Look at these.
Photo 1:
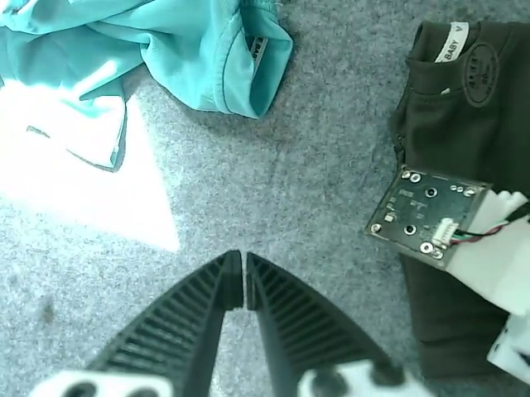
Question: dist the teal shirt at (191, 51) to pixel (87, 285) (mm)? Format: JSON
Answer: {"result_mm": 182}

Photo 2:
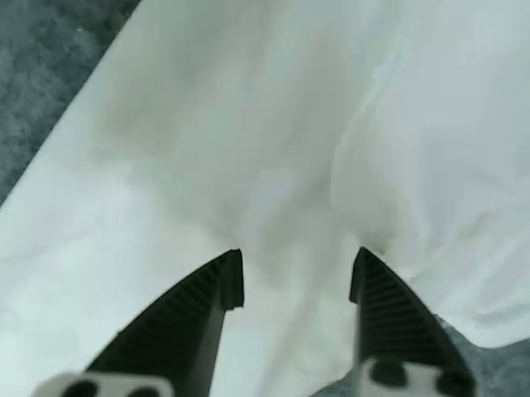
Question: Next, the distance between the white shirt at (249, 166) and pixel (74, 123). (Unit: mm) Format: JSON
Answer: {"result_mm": 59}

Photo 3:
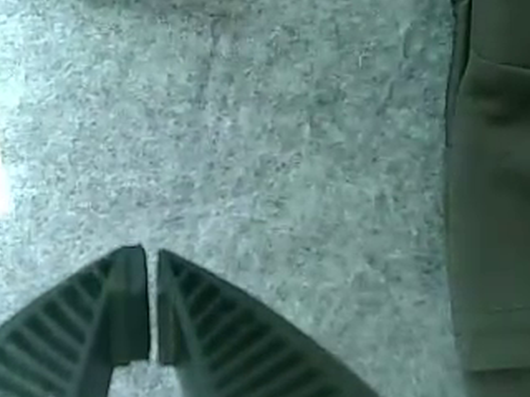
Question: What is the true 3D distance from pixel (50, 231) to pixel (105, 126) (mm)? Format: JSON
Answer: {"result_mm": 42}

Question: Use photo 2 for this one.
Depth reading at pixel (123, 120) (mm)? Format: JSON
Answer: {"result_mm": 123}

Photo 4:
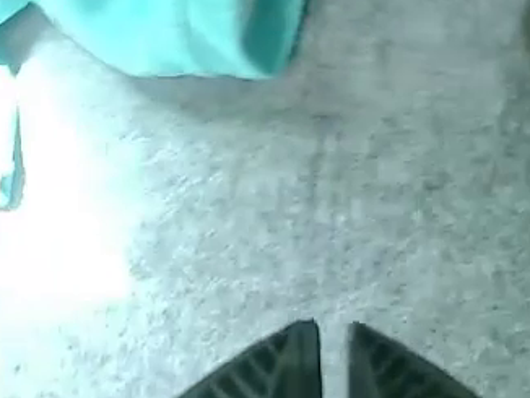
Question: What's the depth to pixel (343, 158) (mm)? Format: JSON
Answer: {"result_mm": 260}

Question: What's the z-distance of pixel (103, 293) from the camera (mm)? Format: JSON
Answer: {"result_mm": 281}

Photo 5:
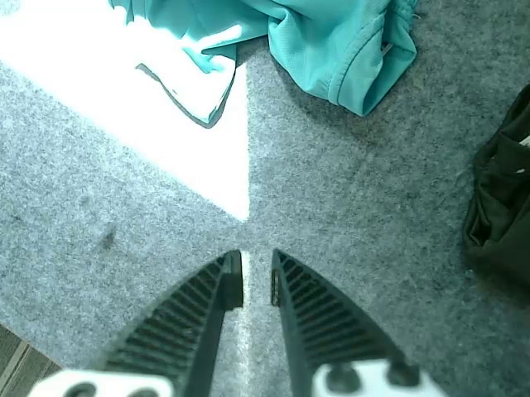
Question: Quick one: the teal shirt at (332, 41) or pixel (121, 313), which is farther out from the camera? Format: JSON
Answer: {"result": "pixel (121, 313)"}

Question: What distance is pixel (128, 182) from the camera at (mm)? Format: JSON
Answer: {"result_mm": 293}

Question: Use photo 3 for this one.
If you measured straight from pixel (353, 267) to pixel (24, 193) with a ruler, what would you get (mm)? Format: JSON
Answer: {"result_mm": 118}

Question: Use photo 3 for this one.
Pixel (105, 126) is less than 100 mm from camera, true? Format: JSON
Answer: {"result": false}

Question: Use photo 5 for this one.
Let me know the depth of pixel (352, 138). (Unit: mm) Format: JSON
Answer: {"result_mm": 273}

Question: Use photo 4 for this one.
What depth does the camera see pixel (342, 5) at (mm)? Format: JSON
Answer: {"result_mm": 262}

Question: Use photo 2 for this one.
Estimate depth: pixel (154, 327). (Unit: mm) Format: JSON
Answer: {"result_mm": 93}

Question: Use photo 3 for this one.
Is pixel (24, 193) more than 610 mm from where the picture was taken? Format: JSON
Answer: {"result": false}

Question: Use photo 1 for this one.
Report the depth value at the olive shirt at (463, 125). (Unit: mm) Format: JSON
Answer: {"result_mm": 230}

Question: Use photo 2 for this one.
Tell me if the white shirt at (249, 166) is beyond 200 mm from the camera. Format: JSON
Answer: {"result": false}

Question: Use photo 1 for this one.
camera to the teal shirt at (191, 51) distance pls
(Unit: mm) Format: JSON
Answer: {"result_mm": 244}

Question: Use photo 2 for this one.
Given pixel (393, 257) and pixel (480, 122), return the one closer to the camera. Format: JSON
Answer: {"result": "pixel (480, 122)"}

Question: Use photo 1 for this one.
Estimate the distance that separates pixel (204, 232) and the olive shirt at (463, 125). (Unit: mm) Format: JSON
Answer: {"result_mm": 182}

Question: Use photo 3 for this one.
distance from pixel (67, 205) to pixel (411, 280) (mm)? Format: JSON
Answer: {"result_mm": 121}

